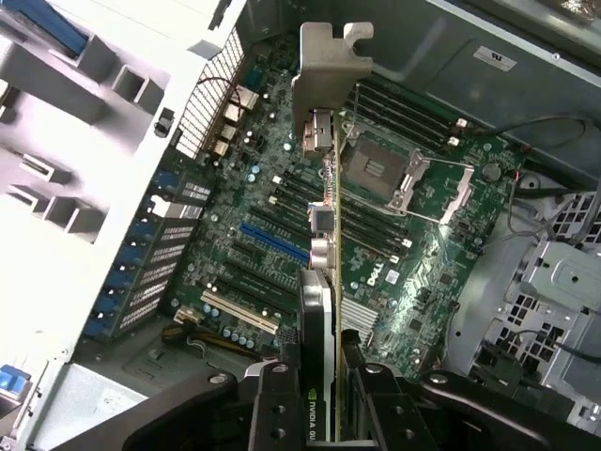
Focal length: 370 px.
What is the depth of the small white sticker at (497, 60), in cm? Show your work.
True size: about 3.0 cm
Edges: (476, 50), (512, 67)
Size in the image = sqrt((512 - 476)^2 + (67 - 50)^2) = 40 px
Depth = focal length * true size / size in the image = 370 * 3.0 / 40 = 27.8 cm
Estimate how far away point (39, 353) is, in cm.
26.3
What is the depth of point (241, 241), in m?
0.392
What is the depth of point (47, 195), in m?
0.404
